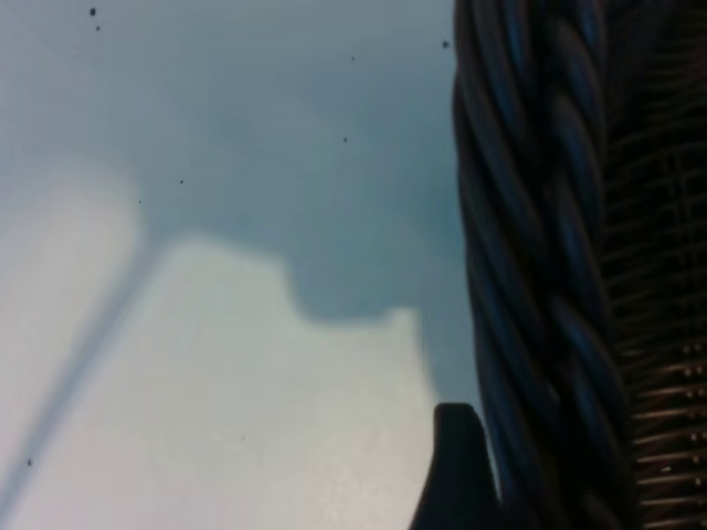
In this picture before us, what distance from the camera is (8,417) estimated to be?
0.18m

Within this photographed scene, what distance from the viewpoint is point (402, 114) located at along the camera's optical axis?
0.18 m

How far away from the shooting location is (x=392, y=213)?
0.18 m

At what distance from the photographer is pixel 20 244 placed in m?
0.17

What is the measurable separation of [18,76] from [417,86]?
0.12 metres

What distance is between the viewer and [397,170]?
178 millimetres

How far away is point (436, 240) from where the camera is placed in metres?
0.18

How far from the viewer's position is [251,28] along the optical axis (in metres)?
0.17

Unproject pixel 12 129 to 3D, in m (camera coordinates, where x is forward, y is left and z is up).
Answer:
(0.169, 0.102, 0.035)

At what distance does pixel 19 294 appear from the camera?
17.4 cm

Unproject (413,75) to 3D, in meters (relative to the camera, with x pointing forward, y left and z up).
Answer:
(0.176, -0.016, 0.054)

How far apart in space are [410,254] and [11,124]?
12.5 centimetres

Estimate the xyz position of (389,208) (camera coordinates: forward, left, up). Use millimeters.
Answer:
(179, -9, 13)

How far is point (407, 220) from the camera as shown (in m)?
0.18
